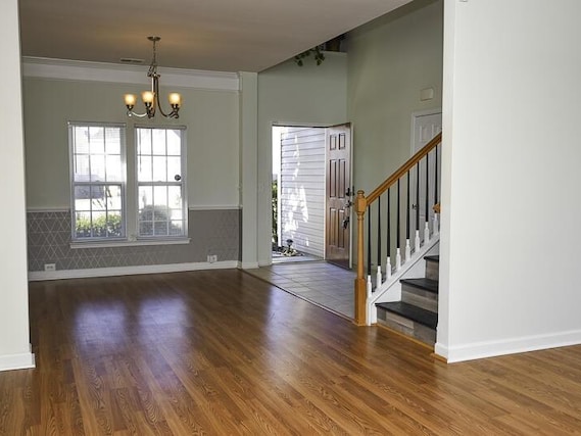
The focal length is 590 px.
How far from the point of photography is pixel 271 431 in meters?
2.96

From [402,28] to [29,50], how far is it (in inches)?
170

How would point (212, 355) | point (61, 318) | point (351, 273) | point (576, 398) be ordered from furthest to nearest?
point (351, 273) > point (61, 318) > point (212, 355) > point (576, 398)

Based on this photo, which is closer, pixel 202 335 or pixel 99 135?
pixel 202 335

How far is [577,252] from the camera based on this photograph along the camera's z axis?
14.6ft

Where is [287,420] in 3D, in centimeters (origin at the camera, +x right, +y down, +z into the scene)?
(-2, 106, 309)

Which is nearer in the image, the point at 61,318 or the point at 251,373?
the point at 251,373

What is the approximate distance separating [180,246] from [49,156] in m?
1.95

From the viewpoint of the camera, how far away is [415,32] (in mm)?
6957

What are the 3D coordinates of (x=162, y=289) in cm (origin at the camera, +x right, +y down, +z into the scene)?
(-142, 80, 657)

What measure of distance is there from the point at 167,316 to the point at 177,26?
8.59ft

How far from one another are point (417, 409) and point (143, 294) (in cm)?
382

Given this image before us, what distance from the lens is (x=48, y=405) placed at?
328cm

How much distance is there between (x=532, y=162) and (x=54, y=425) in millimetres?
3499

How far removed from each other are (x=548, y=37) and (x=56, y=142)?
5.47 meters

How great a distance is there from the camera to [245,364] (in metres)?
4.00

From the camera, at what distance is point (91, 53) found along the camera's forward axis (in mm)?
6533

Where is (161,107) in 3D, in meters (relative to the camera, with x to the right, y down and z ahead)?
(-1.65, -1.42, 7.57)

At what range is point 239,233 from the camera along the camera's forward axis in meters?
8.04

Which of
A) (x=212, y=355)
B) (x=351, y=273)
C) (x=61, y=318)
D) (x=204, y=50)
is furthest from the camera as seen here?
(x=351, y=273)

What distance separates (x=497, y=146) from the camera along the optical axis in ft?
13.4

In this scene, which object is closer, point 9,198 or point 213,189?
point 9,198

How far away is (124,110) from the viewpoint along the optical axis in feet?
24.1
